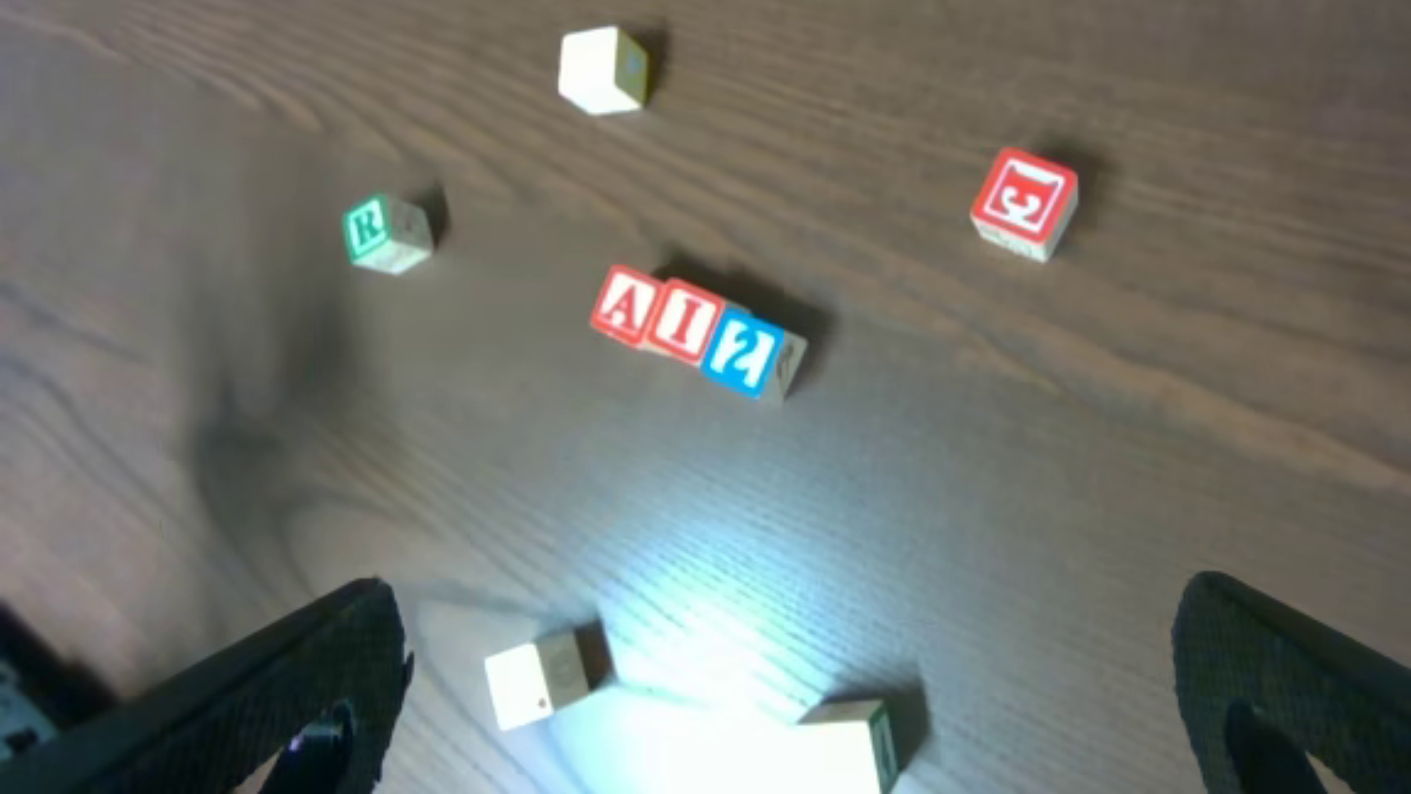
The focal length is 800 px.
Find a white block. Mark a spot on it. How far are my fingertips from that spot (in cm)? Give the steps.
Where the fingertips would meet: at (775, 641), depth ≈ 9.5 cm
White block: at (535, 672), depth ≈ 34.7 cm
Ahead = object depth − fingertip depth = 34.7 − 9.5 = 25.2 cm
Right of the fingertips ≈ -10.6 cm
Down from the fingertips ≈ 10.7 cm
Total distance = √(ahead² + right² + down²) = √(25.2² + (-10.6)² + 10.7²) = 29.4 cm
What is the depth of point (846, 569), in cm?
33.1
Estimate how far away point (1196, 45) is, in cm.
30.7
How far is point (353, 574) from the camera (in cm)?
43.0
